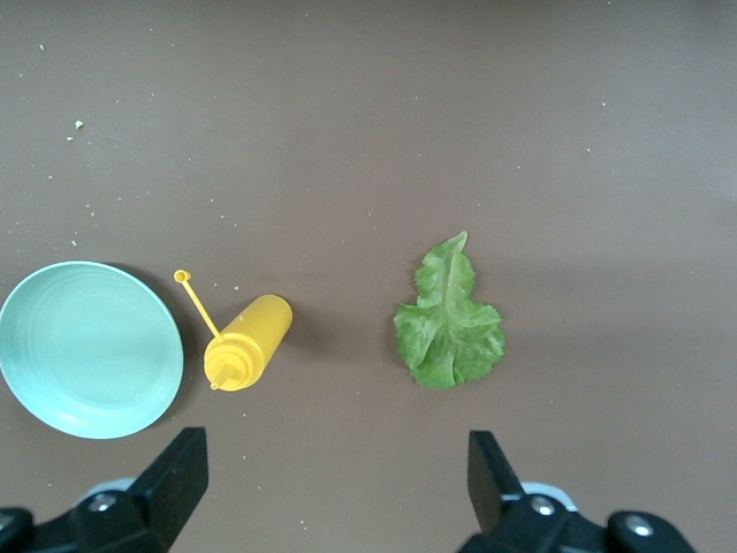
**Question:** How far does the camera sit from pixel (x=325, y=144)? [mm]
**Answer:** Roughly 454 millimeters.

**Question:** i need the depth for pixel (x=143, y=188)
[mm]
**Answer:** Around 463 millimeters.

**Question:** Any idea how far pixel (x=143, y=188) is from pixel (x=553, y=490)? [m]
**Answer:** About 0.575 meters, straight-line.

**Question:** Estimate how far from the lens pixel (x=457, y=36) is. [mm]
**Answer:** Depth: 435 millimeters.

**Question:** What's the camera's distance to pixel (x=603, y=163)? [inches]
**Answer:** Depth: 18.0 inches.

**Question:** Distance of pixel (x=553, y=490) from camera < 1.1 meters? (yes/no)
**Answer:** yes

